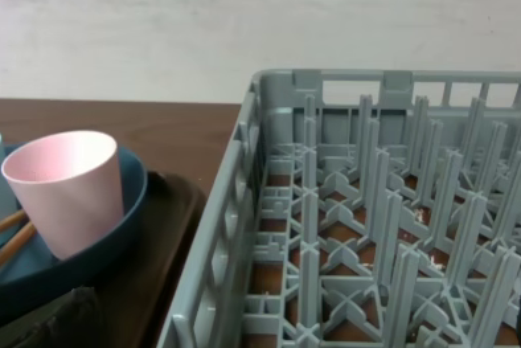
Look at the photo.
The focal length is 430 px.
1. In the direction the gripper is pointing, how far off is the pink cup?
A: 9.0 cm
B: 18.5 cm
B
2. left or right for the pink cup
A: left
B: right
A
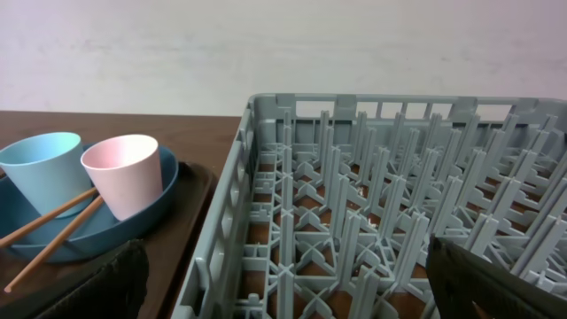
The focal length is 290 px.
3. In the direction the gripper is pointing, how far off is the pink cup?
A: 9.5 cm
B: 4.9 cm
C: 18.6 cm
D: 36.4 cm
C
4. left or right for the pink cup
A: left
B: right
A
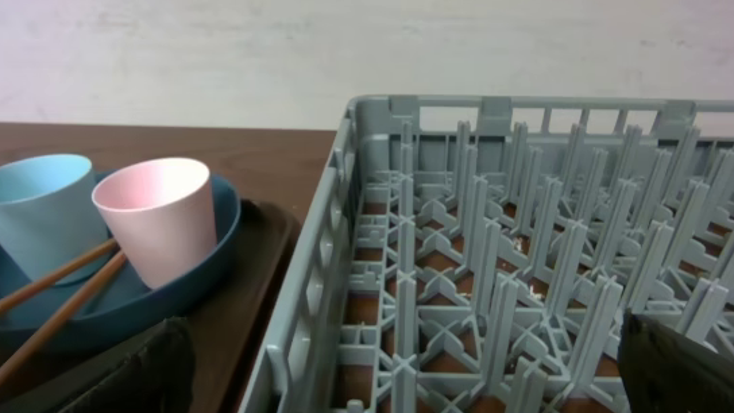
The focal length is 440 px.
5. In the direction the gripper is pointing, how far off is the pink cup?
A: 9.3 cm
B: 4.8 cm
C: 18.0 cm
C
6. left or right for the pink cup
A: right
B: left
B
